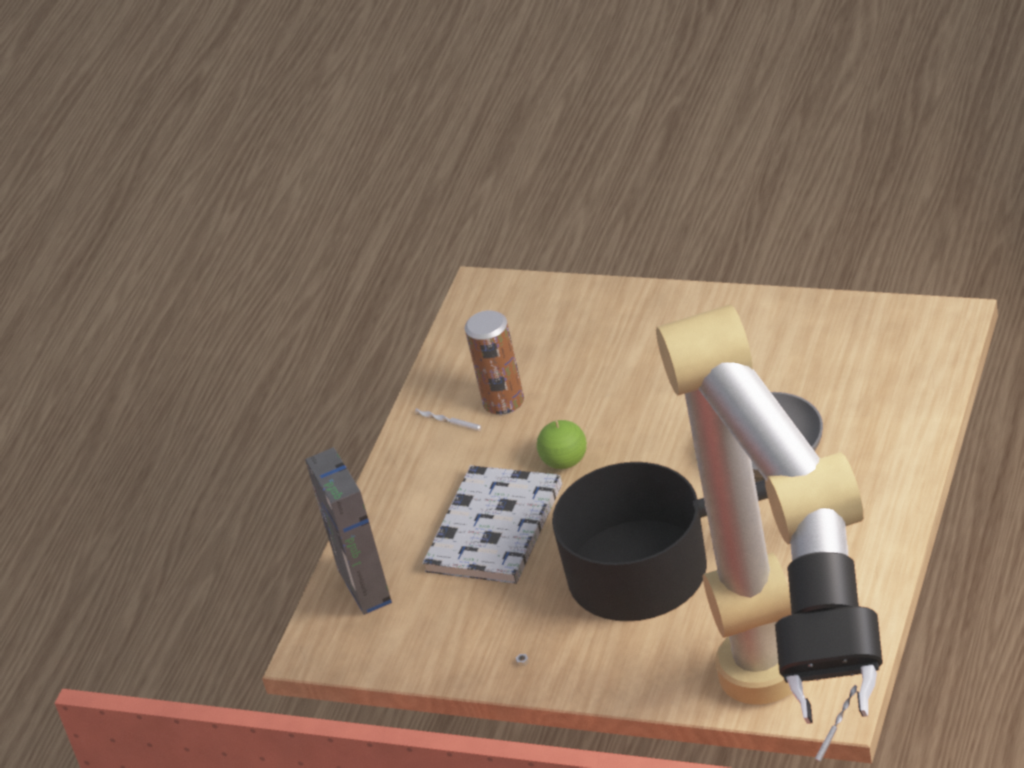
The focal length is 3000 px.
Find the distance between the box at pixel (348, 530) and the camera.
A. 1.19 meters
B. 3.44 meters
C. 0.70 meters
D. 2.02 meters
B
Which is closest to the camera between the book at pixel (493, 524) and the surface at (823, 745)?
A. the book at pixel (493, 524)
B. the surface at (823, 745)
B
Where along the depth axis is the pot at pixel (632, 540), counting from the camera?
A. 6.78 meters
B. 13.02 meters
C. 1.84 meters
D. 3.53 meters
D
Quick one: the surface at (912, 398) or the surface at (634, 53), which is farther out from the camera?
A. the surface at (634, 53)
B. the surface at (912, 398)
A
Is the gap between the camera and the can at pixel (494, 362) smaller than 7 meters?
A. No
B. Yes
B
